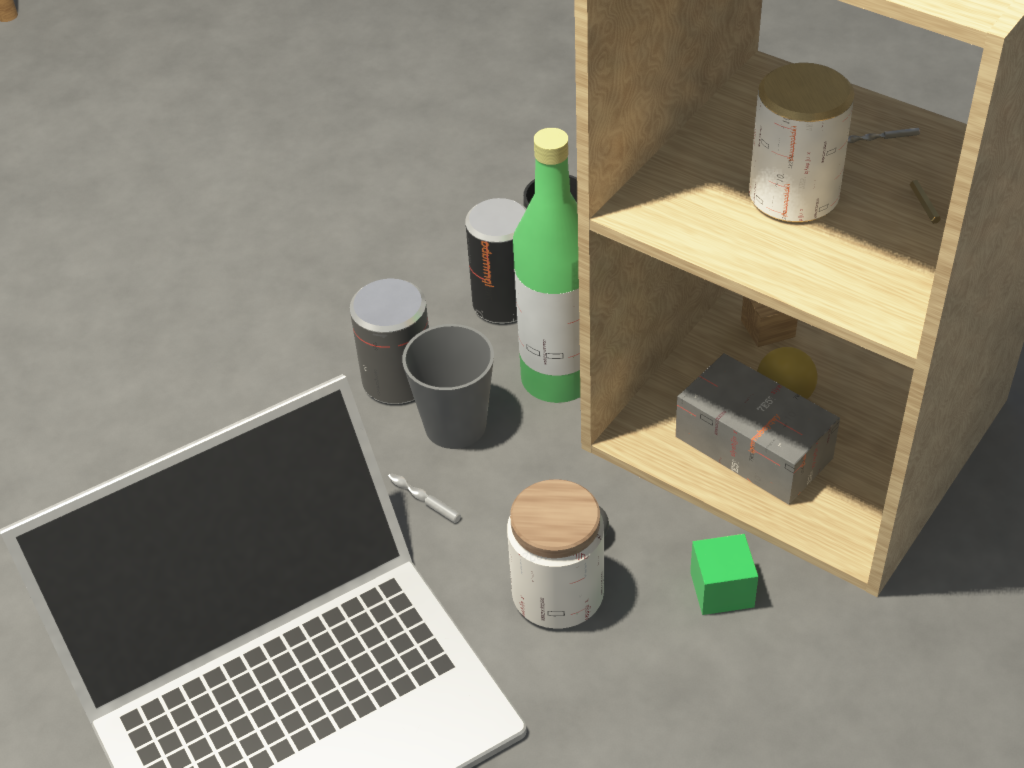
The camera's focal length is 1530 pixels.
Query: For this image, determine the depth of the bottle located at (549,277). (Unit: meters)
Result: 1.40m.
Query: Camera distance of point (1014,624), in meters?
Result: 1.32m.
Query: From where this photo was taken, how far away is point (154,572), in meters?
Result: 1.28m.
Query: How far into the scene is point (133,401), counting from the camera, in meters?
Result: 1.55m.
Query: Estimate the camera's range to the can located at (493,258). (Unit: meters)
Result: 1.53m.
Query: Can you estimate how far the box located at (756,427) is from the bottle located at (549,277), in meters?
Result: 0.23m.
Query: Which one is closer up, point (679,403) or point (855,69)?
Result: Point (679,403).
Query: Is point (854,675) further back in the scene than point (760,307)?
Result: No.
